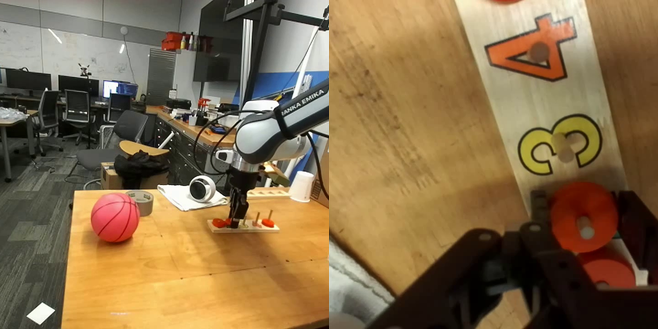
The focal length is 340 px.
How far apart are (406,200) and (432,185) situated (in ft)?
0.058

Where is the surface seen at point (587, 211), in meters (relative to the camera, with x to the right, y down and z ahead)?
(0.045, 0.023, 0.157)

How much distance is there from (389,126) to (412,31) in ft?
0.162

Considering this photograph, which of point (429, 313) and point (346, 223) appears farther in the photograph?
point (346, 223)

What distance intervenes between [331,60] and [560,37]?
0.112 m

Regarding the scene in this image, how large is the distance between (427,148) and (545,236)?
3.52 inches

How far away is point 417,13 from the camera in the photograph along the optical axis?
16.1 centimetres

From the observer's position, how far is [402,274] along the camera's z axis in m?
0.207

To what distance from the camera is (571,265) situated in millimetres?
94

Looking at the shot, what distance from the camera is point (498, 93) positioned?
0.168m

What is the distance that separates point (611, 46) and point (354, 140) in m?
0.139

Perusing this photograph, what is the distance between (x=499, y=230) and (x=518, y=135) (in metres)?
0.058

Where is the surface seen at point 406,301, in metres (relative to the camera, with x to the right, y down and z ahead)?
(-0.023, 0.036, 0.090)

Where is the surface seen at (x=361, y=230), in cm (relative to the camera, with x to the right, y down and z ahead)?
(-7.6, 3.8, 20.1)

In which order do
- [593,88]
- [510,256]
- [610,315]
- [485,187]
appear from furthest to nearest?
[485,187], [593,88], [510,256], [610,315]

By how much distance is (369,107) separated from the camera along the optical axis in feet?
0.584

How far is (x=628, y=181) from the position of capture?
17.6cm

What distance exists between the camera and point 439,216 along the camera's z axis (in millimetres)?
193

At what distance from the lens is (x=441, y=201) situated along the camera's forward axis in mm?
190

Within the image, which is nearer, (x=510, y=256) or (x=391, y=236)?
(x=510, y=256)

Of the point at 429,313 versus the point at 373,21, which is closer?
the point at 429,313

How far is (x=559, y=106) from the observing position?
16.5cm

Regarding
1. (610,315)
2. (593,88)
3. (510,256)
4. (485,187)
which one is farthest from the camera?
(485,187)
